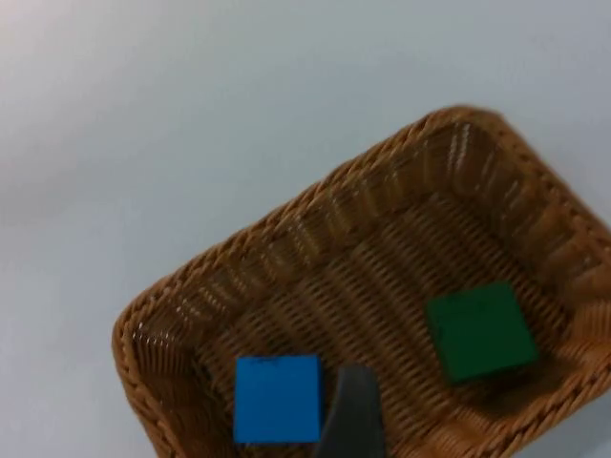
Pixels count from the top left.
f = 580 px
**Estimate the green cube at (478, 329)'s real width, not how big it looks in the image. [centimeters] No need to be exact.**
The width of the green cube at (478, 329) is 5 cm.

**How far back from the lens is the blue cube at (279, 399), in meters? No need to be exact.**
Looking through the camera, the blue cube at (279, 399) is about 0.34 m away.

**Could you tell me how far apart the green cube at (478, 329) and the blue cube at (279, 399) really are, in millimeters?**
The estimated distance from the blue cube at (279, 399) to the green cube at (478, 329) is 124 mm.

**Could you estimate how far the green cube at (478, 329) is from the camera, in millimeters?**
The estimated depth of the green cube at (478, 329) from the camera is 341 mm.

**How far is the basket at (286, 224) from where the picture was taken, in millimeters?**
The distance between the lens and the basket at (286, 224) is 375 mm.

